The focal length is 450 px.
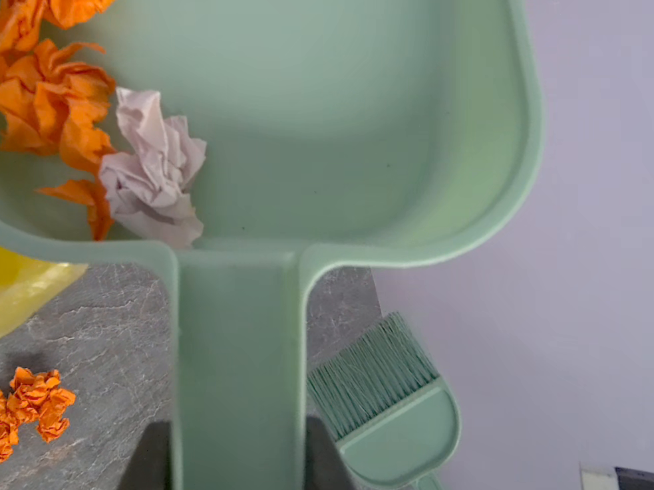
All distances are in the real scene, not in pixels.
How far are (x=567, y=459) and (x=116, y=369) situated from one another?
0.628 metres

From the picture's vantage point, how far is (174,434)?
0.262 ft

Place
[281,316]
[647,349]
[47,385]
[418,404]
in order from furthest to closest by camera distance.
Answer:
1. [647,349]
2. [418,404]
3. [47,385]
4. [281,316]

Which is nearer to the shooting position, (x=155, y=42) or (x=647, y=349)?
(x=155, y=42)

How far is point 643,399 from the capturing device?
683 millimetres

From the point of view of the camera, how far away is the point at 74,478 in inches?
14.01

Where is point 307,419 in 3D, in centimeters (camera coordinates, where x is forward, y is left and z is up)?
(9.0, 0.5, -3.0)

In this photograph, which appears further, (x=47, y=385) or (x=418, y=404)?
(x=418, y=404)

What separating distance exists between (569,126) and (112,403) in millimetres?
646

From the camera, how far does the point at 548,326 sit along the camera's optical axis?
2.374 ft

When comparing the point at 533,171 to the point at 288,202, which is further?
the point at 288,202

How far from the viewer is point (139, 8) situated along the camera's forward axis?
12.0 centimetres

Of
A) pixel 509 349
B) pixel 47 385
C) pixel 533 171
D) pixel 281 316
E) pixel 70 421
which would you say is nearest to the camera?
pixel 281 316

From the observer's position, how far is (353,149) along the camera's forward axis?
0.447 feet

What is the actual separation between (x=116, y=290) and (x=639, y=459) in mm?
673

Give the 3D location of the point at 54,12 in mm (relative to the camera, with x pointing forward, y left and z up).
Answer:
(107, 76, 61)

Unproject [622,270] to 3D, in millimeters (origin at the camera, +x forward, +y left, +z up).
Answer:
(672, -356, -23)

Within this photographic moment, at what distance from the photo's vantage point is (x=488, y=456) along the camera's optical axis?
31.21 inches

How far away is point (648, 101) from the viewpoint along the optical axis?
630 mm

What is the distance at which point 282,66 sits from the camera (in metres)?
0.131

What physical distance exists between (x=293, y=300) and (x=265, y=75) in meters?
0.072

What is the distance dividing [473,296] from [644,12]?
401mm

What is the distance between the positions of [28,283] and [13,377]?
276mm
